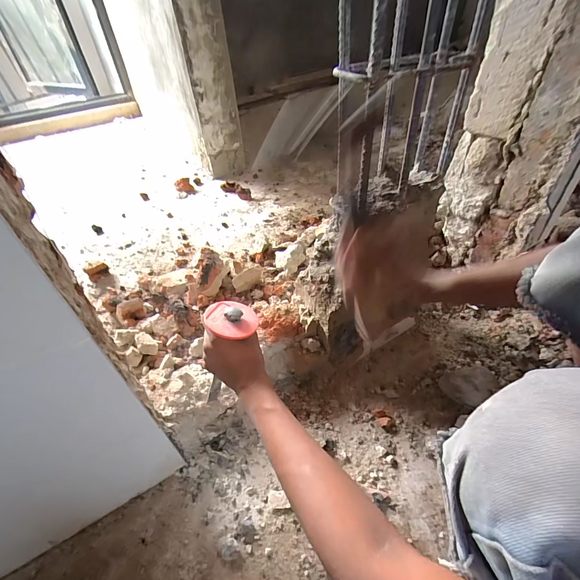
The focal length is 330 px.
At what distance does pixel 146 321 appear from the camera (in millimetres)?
722

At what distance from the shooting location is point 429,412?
0.584m

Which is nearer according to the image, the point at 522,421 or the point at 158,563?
the point at 522,421

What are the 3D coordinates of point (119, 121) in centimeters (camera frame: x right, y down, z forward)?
(-100.6, -99.3, 191.3)

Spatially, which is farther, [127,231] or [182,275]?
[127,231]

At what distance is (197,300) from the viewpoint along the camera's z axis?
77.1 centimetres

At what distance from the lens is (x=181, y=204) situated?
3.840 ft

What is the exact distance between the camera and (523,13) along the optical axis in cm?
52.3

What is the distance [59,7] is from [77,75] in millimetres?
305

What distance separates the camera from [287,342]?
618mm

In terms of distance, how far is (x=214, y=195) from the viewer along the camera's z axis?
121.7 centimetres

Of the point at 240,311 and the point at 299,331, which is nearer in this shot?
the point at 240,311

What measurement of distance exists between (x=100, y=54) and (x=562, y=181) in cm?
255.8

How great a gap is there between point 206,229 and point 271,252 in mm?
269

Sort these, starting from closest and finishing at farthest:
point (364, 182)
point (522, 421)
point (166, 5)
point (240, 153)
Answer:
point (522, 421) < point (364, 182) < point (166, 5) < point (240, 153)

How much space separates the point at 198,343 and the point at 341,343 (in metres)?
0.290

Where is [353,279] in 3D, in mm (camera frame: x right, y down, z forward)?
(73, -13, 379)

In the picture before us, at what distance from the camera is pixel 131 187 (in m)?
1.292

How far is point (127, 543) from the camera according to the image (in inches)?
18.56

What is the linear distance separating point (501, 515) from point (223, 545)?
1.432 ft

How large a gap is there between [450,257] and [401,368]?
0.353 metres

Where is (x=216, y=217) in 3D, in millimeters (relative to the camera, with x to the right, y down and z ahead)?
(-249, -244, 1097)

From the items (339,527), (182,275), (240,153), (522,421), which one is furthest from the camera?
(240,153)
